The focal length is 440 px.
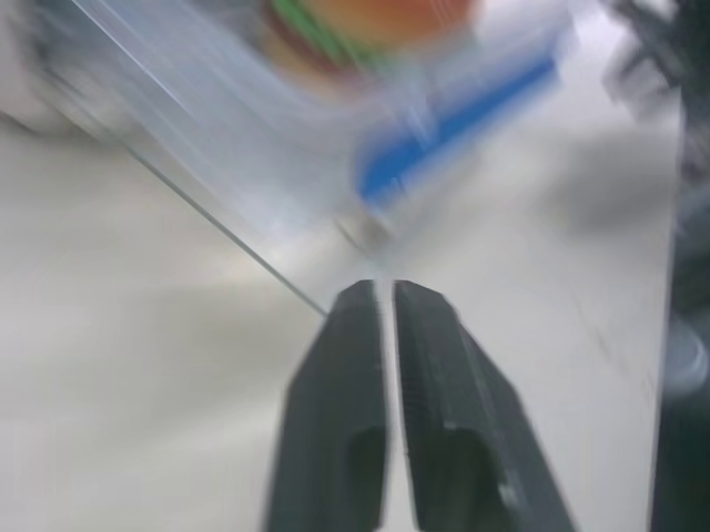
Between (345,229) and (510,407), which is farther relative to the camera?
(345,229)

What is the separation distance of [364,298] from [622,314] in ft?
0.607

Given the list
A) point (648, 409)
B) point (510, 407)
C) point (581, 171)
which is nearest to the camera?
point (510, 407)

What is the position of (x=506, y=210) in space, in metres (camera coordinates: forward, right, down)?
(0.228, 0.079, -0.030)

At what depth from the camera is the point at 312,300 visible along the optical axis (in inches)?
6.96

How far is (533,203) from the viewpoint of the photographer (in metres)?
0.237

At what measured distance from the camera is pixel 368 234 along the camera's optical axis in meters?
0.197

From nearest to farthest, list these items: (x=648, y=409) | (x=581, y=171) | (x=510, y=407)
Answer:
(x=510, y=407)
(x=648, y=409)
(x=581, y=171)

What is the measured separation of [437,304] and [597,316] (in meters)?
0.163

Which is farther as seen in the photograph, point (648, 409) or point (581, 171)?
point (581, 171)

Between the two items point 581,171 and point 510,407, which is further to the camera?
point 581,171

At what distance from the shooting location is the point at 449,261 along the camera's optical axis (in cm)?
20.2

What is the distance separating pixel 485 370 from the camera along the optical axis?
0.069 m

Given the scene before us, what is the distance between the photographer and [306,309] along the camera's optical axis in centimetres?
17.4

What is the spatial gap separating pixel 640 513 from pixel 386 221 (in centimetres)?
15.1

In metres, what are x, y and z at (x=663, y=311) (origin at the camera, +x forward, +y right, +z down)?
(0.220, 0.157, 0.023)

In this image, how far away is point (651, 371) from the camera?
19.8cm

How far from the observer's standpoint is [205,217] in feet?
0.600

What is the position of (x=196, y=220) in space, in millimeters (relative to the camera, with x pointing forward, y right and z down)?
(182, -66, -20)

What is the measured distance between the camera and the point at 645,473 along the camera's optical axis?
0.554 feet

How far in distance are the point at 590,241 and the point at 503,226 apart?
0.179 feet

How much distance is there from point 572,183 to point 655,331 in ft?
0.311

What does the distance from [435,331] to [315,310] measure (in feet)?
0.349
